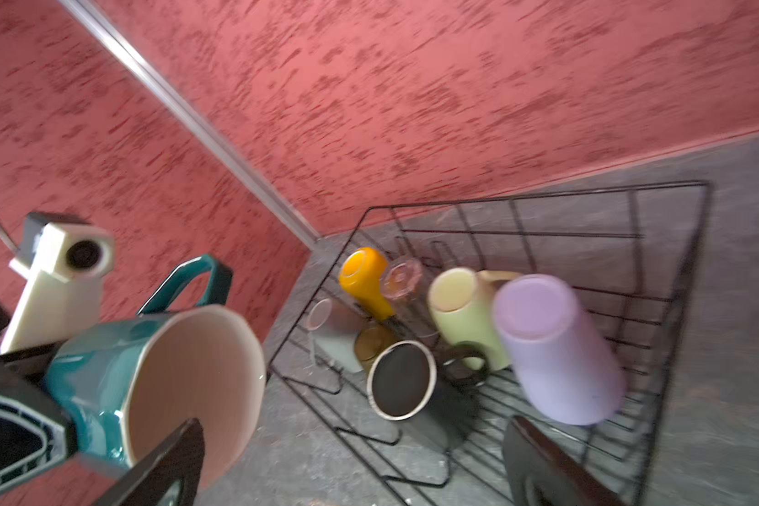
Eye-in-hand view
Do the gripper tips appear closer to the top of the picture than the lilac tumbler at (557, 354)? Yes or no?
No.
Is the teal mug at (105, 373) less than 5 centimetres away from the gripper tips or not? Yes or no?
No.
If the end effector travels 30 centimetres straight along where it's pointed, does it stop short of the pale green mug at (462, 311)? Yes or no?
No.
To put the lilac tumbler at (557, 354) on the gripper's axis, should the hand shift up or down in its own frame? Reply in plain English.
In the gripper's own frame, pointing straight at the lilac tumbler at (557, 354) requires the gripper to move down.
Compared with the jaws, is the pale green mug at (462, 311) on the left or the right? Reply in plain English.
For alignment with the pale green mug at (462, 311), the direction of travel is right.
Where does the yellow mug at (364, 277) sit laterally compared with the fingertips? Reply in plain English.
Centering the tool tip on the yellow mug at (364, 277) calls for a sideways translation of 2.0 centimetres to the right.
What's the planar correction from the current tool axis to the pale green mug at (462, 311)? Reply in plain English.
Aligning the claw with the pale green mug at (462, 311) in gripper coordinates takes 11.5 centimetres to the right and 9.6 centimetres down.
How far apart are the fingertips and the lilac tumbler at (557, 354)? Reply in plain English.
From the fingertips, the distance to the lilac tumbler at (557, 354) comes to 20.9 centimetres.
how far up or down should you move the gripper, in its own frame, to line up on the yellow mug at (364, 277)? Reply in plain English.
The up/down move of the end effector in its own frame that lines it up with the yellow mug at (364, 277) is 14.4 centimetres down.
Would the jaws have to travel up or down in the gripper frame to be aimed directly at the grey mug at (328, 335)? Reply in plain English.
To aim directly at the grey mug at (328, 335), the end effector must shift, in its own frame, down.
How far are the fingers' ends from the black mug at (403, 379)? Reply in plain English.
The gap from the gripper tips to the black mug at (403, 379) is around 23.9 centimetres.
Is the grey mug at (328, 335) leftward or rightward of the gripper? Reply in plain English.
In this image, the grey mug at (328, 335) sits on the gripper's left.
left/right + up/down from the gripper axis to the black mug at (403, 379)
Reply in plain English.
To center the black mug at (403, 379) on the tool axis, the gripper moves 5.4 centimetres to the right and 15.7 centimetres down.
